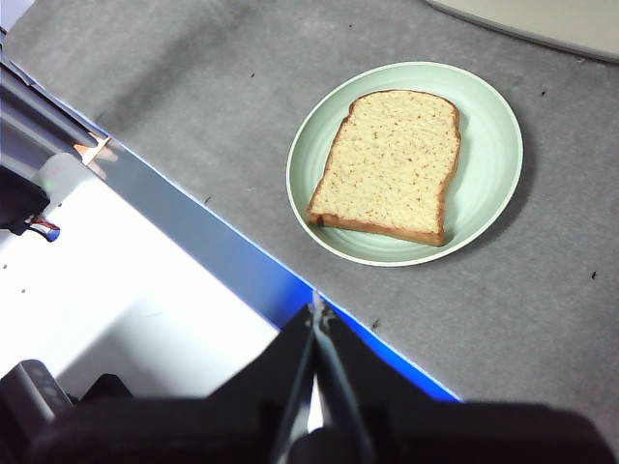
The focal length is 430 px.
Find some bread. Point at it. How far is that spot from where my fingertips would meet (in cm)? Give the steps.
Where the fingertips would meet: at (316, 314), depth ≈ 13.4 cm
Bread: at (392, 161), depth ≈ 37.5 cm
Forward = object depth − fingertip depth = 37.5 − 13.4 = 24.1 cm
Right of the fingertips ≈ 6.4 cm
Down from the fingertips ≈ -8.5 cm
Total distance = √(forward² + right² + down²) = √(24.1² + 6.4² + (-8.5)²) = 26.3 cm
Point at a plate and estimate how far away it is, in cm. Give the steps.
Position in the image: (485, 183)
Edges: (288, 193), (520, 135)
Apparent size = √((520 − 288)² + (193 − 135)²) = 239 px
True size ≈ 19.7 cm
Depth = focal length × true size ÷ apparent size = 430 × 19.7 ÷ 239 = 35.4 cm
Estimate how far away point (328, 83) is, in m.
0.45
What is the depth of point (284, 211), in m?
0.41
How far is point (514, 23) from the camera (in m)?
0.38
